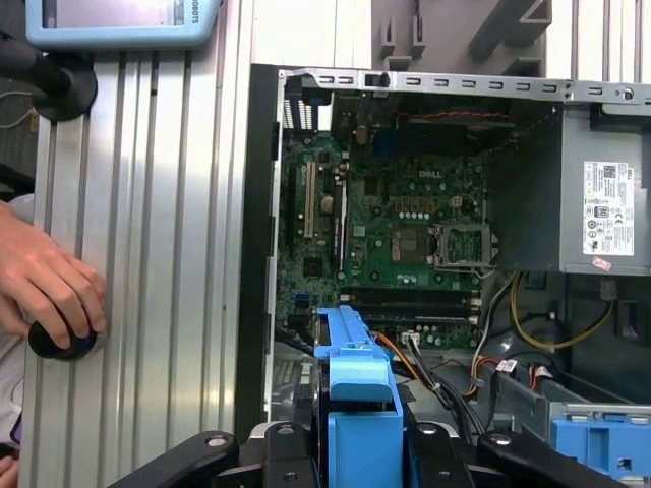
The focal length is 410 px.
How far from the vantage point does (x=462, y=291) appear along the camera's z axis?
0.461 meters

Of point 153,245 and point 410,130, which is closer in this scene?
point 410,130

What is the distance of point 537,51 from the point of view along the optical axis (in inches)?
19.38

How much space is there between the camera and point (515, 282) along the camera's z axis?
45.1 cm

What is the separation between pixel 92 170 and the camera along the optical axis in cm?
48.6

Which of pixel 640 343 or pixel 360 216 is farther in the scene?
pixel 360 216

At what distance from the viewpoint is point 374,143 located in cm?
45.8

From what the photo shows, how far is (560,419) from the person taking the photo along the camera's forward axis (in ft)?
1.049

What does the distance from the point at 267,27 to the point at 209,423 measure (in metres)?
0.486

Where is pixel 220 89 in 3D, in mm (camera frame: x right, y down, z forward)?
(-127, -195, 494)

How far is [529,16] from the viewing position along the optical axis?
0.484 metres

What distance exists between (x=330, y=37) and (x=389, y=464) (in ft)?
1.643

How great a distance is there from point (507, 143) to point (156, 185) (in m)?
0.405

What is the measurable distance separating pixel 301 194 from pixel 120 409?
1.100ft

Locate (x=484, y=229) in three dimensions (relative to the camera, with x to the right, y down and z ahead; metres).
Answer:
(0.181, -0.022, 0.452)

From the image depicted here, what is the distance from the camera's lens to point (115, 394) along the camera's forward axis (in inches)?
18.77

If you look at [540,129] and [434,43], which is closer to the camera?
[540,129]

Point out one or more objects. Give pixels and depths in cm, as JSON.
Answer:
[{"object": "blue rail", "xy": [356, 395], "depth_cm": 11.7}, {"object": "green motherboard", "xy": [407, 224], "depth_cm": 46.8}]
